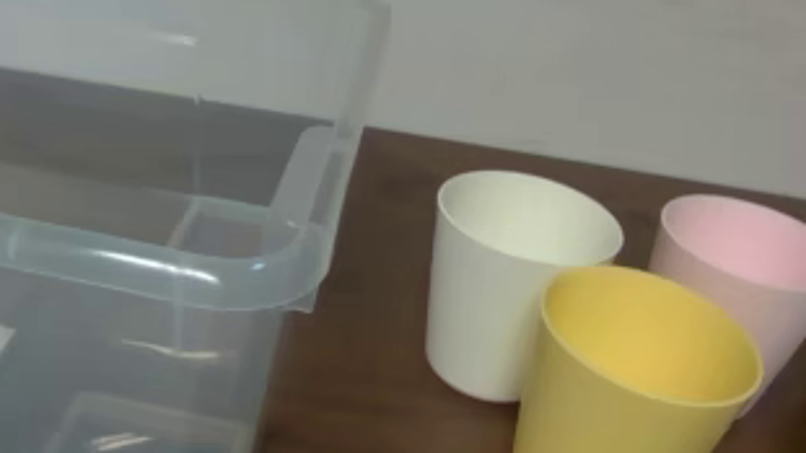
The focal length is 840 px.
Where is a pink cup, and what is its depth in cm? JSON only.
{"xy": [755, 252], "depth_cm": 38.4}
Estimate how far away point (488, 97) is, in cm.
60.0
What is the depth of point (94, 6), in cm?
44.3
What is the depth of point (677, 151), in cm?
60.3
